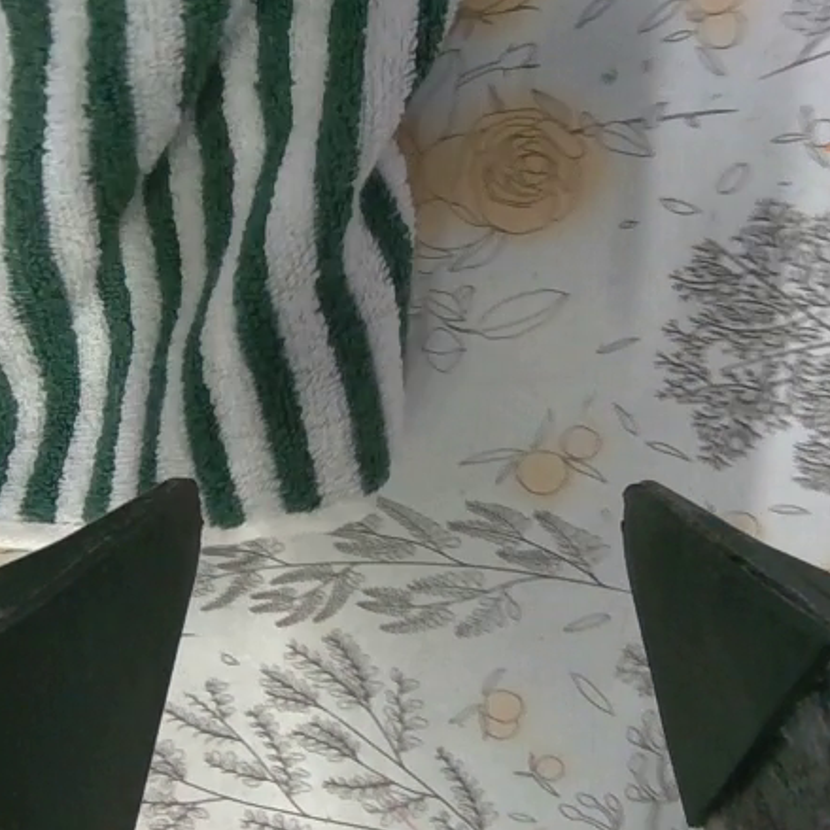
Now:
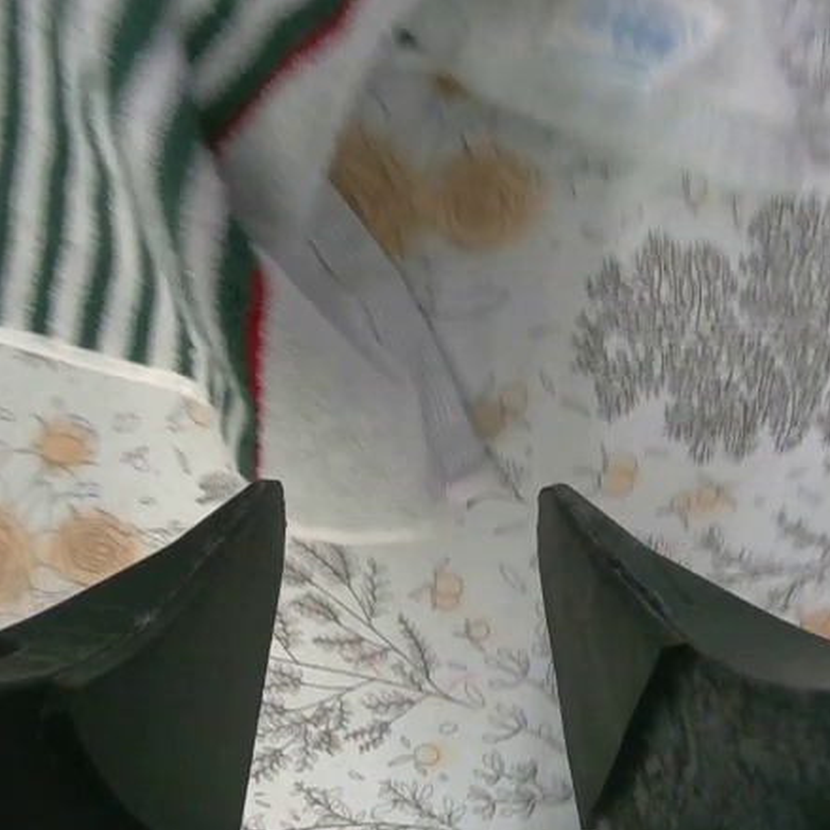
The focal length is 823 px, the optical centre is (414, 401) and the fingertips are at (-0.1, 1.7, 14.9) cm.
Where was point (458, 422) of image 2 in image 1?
[501, 479]
